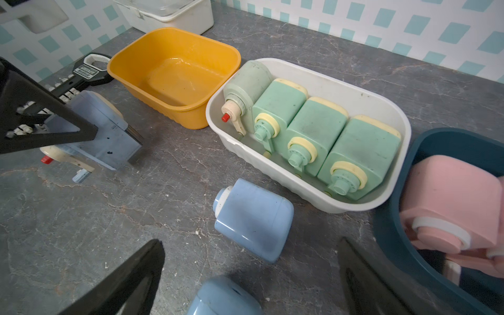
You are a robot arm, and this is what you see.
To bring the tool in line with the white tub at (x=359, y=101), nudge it right.
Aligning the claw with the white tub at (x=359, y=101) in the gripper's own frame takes 6.2in right and 1.4in up.
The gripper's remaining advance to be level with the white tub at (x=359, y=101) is 7.7in.
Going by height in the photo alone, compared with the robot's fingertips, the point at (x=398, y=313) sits lower.
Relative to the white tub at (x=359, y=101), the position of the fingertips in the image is lower.
